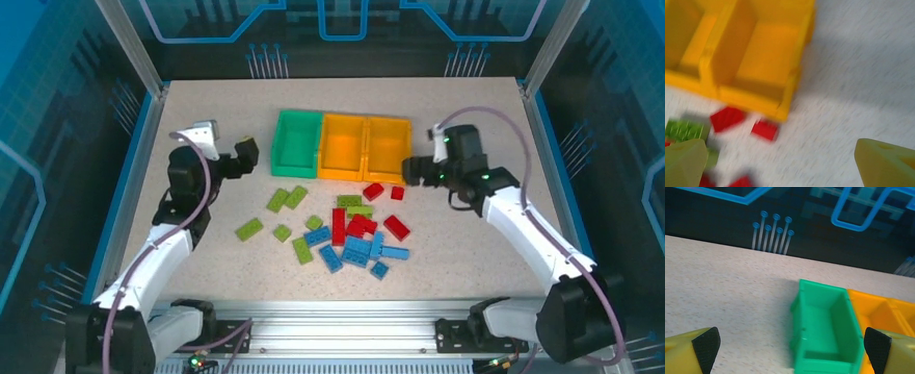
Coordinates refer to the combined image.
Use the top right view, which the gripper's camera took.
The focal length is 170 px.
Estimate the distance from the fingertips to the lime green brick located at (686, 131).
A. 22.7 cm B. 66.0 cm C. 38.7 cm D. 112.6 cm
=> A
